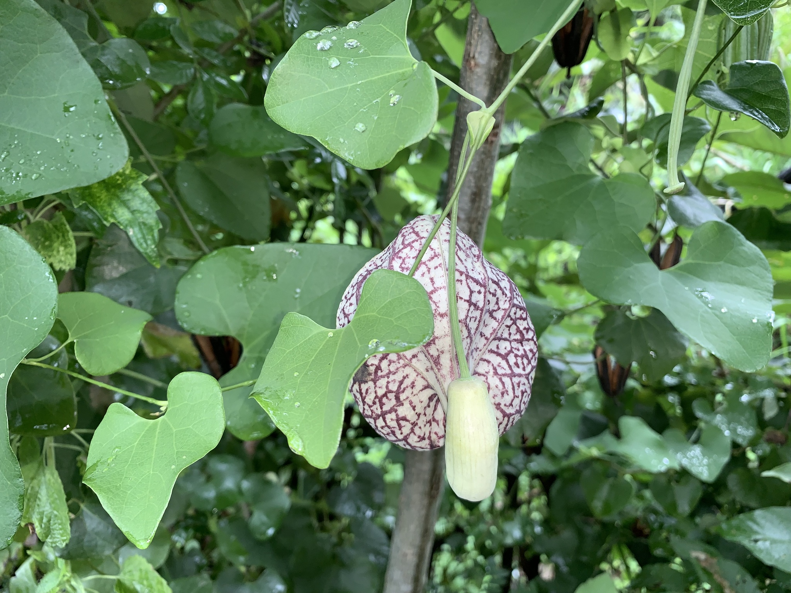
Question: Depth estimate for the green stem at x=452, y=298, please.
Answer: around 29.4 cm

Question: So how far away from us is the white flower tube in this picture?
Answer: around 27.7 cm

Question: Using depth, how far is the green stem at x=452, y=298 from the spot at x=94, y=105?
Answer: around 18.4 cm

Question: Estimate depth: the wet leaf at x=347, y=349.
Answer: around 27.6 cm

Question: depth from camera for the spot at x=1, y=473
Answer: around 29.3 cm

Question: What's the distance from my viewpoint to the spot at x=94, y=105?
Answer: around 32.9 cm

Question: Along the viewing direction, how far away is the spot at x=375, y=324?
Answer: around 27.4 cm

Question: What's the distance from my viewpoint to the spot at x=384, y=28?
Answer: around 29.5 cm

